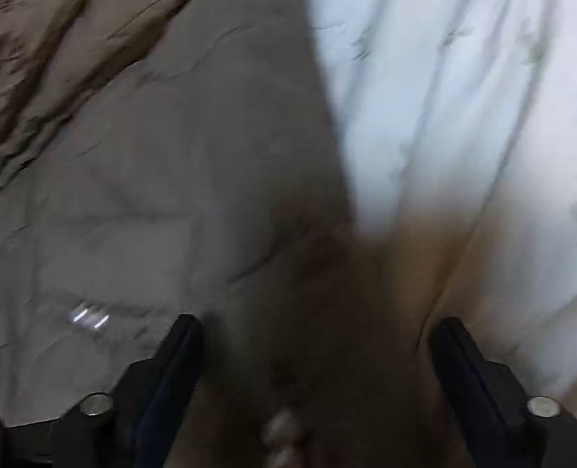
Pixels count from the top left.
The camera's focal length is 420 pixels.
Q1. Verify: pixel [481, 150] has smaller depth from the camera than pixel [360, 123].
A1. Yes.

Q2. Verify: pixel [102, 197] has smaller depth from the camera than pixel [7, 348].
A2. Yes.

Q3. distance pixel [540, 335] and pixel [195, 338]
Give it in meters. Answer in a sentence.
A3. Taking depth into account, pixel [540, 335] and pixel [195, 338] are 0.095 meters apart.

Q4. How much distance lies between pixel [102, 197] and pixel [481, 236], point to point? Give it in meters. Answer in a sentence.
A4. From pixel [102, 197] to pixel [481, 236] it is 0.175 meters.

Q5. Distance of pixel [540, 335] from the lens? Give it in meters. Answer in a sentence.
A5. Pixel [540, 335] has a depth from the camera of 0.096 meters.

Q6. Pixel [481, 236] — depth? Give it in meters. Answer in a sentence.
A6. In camera coordinates, pixel [481, 236] has a depth of 0.113 meters.

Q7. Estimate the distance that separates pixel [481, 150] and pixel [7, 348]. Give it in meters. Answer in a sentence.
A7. distance from pixel [481, 150] to pixel [7, 348] is roughly 0.300 meters

